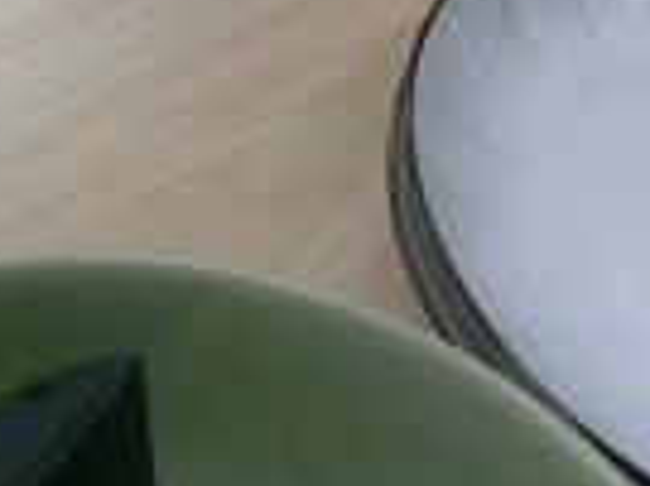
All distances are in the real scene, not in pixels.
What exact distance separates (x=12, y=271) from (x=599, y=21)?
0.169 metres

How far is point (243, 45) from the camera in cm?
26.4

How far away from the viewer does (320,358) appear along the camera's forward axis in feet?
0.359

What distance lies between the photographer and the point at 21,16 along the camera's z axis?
267 millimetres

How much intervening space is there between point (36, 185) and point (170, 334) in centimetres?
13.0

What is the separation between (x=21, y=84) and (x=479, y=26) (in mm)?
106

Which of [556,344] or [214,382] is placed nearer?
[214,382]

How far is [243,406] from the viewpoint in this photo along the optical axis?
0.115 metres

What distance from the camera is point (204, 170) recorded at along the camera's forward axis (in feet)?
0.775

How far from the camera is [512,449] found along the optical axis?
0.338 ft

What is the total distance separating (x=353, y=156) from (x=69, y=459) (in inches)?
6.63

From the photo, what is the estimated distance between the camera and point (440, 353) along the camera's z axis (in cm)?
10.4

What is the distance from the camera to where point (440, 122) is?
0.662 ft

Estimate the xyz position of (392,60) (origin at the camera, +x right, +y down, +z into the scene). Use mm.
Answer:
(17, -44, 261)

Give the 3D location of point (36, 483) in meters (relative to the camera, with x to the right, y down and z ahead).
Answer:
(-0.020, 0.017, 0.073)

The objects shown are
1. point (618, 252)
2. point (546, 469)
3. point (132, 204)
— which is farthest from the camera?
point (132, 204)

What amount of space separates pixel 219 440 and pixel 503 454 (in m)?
0.033

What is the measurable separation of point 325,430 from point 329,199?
4.78 inches

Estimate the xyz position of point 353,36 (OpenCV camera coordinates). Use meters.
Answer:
(0.008, -0.051, 0.267)

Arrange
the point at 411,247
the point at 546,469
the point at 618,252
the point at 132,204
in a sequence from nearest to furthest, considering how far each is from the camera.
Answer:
the point at 546,469 < the point at 411,247 < the point at 618,252 < the point at 132,204

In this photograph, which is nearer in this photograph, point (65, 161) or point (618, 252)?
point (618, 252)

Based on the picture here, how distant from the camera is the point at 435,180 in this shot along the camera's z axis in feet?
0.619

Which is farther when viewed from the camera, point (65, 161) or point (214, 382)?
point (65, 161)
